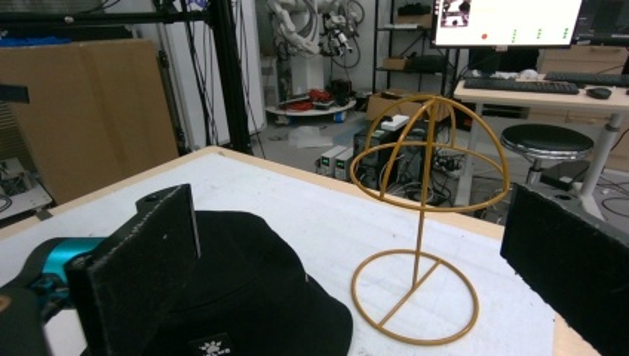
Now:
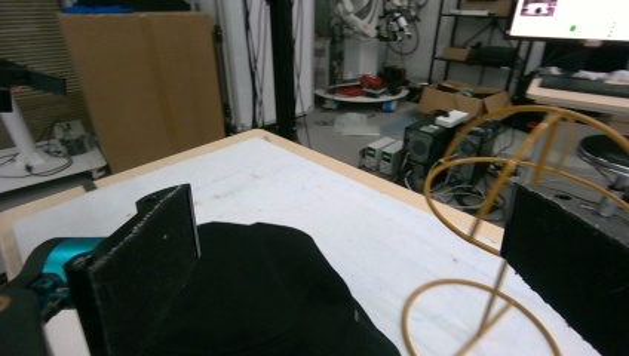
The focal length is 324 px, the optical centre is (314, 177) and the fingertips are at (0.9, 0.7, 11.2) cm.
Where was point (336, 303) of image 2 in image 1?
[288, 267]
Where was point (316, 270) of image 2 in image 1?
[269, 241]
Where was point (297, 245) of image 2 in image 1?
[252, 224]
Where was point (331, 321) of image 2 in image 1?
[284, 279]
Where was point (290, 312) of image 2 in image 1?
[249, 272]
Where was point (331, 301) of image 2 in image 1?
[284, 266]
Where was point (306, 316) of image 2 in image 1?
[263, 276]
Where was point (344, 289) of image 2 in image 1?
[294, 256]
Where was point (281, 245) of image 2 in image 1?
[237, 224]
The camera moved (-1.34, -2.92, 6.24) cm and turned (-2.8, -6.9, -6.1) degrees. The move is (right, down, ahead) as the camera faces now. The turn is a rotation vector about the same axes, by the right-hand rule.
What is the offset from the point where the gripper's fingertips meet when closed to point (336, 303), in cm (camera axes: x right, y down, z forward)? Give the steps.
In image 1: (288, 267)
Lens distortion: small
With the camera's turn undone = (288, 267) rotated by (2.8, 6.9, 6.1) degrees = (319, 249)
Parallax in y = 249 - 303 = -54 px
Pixels from centre = 249 - 177 = 72 px
Depth = (focal length * move down - pixels from centre * move ahead) / parallax = (324 * (-2.92) - 72 * 6.24) / (-54) = (-946.08 - 449.28) / (-54) = -1395.36 / (-54) = 25.8 cm
Right of the camera = (x - centre x) * depth / focal length = (336 - 314) * 25.8 / 324 = 1.8 cm
Down from the camera = (y - centre y) * depth / focal length = (303 - 177) * 25.8 / 324 = 10.0 cm
From the fingertips = (right, down, depth) - fingertips = (1.8, 10.0, 25.8) - (0.9, 0.7, 11.2) = (0.9, 9.3, 14.6) cm
Would the fingertips close on that exact spot? no
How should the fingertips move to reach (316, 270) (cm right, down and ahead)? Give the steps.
In image 1: (269, 241)
Lens distortion: small
With the camera's turn undone = (269, 241) rotated by (2.8, 6.9, 6.1) degrees = (303, 221)
Parallax in y = 221 - 270 = -49 px
Pixels from centre = 221 - 177 = 44 px
Depth = (focal length * move down - pixels from centre * move ahead) / parallax = (324 * (-2.92) - 44 * 6.24) / (-49) = (-946.08 - 274.56) / (-49) = -1220.64 / (-49) = 24.9 cm
Right of the camera = (x - centre x) * depth / focal length = (316 - 314) * 24.9 / 324 = 0.2 cm
Down from the camera = (y - centre y) * depth / focal length = (270 - 177) * 24.9 / 324 = 7.1 cm
From the fingertips = (right, down, depth) - fingertips = (0.2, 7.1, 24.9) - (0.9, 0.7, 11.2) = (-0.7, 6.4, 13.7) cm
Would the fingertips close on that exact spot? no
